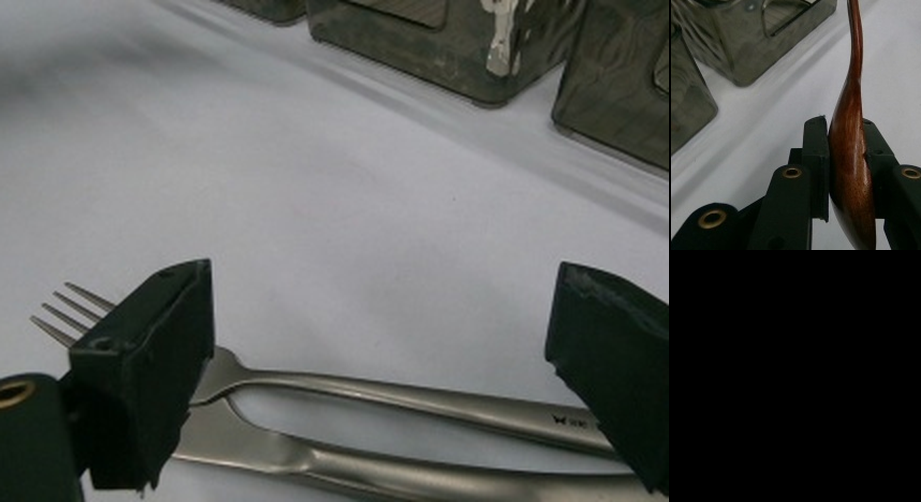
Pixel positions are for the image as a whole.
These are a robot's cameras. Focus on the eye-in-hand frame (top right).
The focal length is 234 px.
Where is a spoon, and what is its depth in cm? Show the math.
Pixel: (855, 68)
Edges: (830, 123), (864, 121)
Size in pixels = √((864 - 830)² + (123 - 121)²) = 34 px
Actual size ≈ 1.2 cm
Depth = focal length × actual size / size in pixels = 234 × 1.2 / 34 = 8.3 cm
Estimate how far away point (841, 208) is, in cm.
7.6
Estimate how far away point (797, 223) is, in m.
0.053
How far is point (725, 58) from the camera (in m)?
0.175
